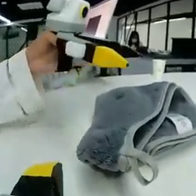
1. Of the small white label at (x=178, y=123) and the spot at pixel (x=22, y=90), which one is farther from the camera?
the spot at pixel (x=22, y=90)
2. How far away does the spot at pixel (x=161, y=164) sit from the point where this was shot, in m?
~0.193 metres
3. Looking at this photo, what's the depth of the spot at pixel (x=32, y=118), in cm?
~36.5 centimetres
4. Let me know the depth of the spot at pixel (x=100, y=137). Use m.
~0.167 metres
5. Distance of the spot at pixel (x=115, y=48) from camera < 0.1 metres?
nope
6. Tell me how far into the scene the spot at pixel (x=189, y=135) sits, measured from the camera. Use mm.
~203 millimetres
